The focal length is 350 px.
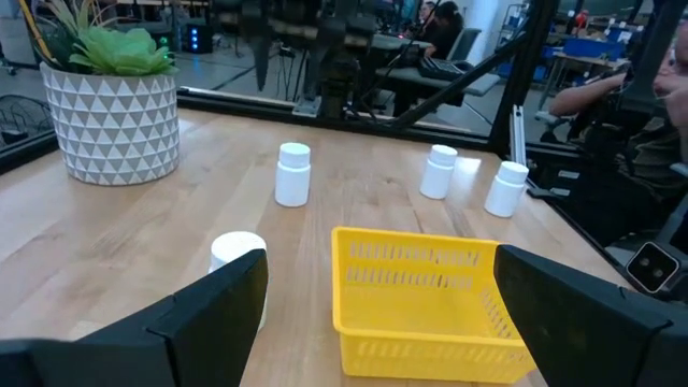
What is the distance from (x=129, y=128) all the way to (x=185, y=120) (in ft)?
0.867

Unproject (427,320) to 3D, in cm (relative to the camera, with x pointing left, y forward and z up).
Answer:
(-6.7, 28.8, -10.2)

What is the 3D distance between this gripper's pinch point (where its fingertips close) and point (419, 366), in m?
0.151

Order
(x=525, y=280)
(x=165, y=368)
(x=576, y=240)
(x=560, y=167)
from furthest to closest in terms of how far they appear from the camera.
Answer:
(x=560, y=167) → (x=576, y=240) → (x=525, y=280) → (x=165, y=368)

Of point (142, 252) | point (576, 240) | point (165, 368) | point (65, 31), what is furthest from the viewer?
point (576, 240)

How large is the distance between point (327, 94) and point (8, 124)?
1.784 m

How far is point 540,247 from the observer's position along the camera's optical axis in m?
0.418

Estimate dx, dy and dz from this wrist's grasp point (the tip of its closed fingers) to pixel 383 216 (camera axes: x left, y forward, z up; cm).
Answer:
(-3.4, 31.8, -0.4)

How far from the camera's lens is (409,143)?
0.705 metres

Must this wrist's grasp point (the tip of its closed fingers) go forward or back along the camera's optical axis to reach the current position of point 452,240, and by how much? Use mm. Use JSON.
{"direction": "forward", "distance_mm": 193}

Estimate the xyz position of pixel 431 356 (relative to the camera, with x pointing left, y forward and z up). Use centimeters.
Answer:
(-5.3, 21.9, -10.0)

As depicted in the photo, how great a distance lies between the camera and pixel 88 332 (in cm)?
23.2

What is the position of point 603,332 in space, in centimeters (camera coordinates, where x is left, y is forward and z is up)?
(-5.0, 6.7, -2.6)

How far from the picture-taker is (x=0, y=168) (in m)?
0.381

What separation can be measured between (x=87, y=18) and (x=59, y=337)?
0.332 m

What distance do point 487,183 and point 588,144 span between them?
379mm

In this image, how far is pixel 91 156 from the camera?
14.71 inches

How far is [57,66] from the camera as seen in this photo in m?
0.342

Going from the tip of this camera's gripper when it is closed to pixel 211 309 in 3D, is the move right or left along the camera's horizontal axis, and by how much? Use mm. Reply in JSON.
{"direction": "left", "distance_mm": 38}

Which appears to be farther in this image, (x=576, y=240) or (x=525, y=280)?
(x=576, y=240)

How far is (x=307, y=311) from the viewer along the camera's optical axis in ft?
0.915

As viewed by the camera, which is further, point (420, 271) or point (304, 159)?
point (304, 159)

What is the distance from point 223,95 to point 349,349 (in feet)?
2.214

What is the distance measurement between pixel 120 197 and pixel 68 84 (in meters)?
0.121

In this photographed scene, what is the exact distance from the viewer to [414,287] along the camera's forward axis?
318mm

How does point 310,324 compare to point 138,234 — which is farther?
point 138,234

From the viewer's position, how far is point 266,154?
1.786 feet
